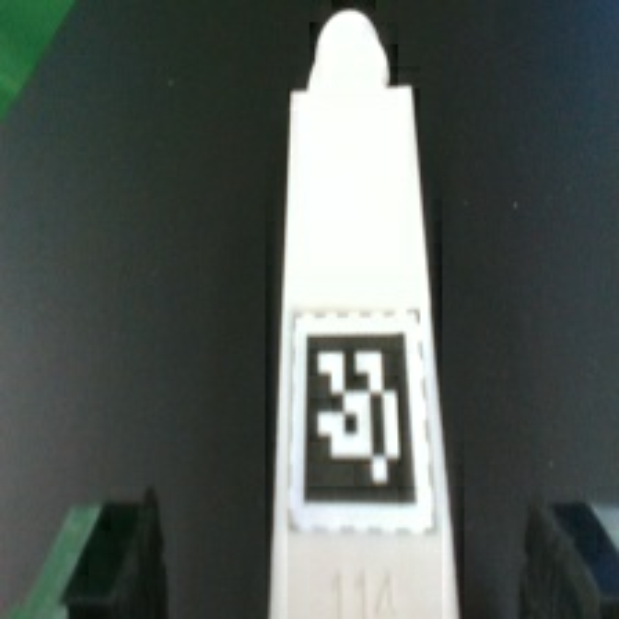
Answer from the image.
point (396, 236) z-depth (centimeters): 9.4
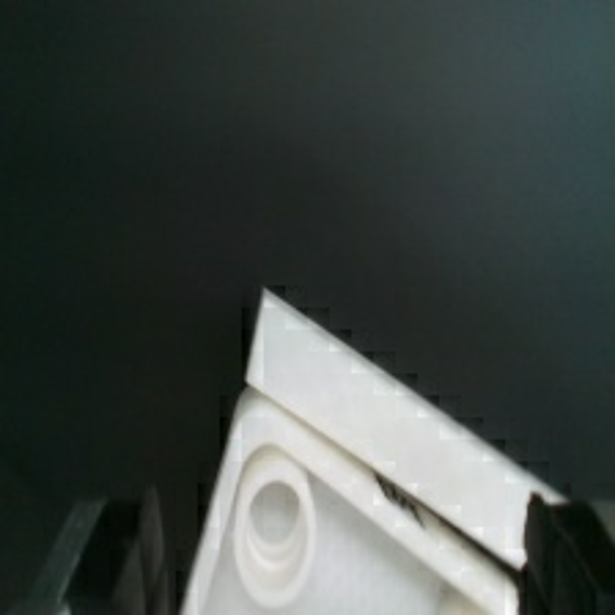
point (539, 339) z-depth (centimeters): 21.7
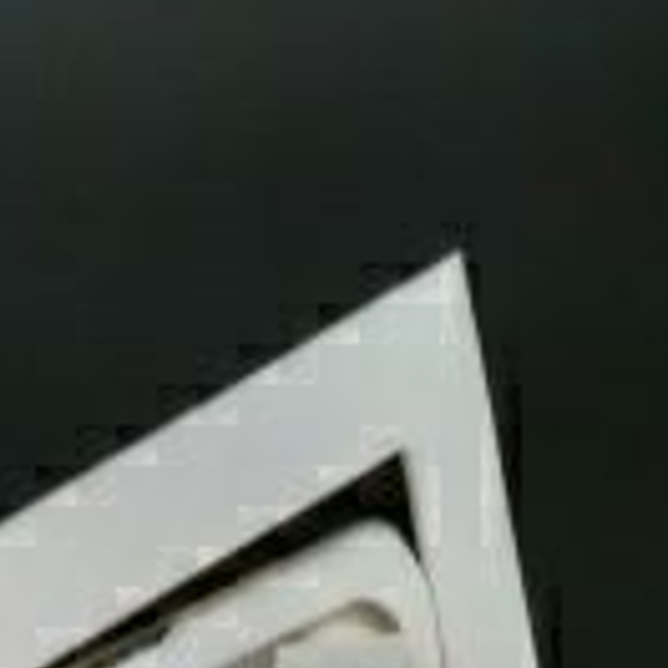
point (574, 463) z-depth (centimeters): 21.7
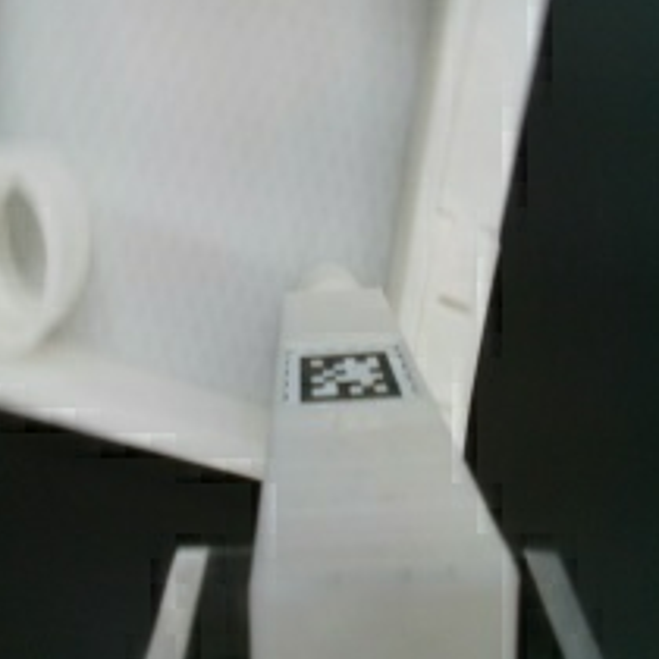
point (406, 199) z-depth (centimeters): 17.1
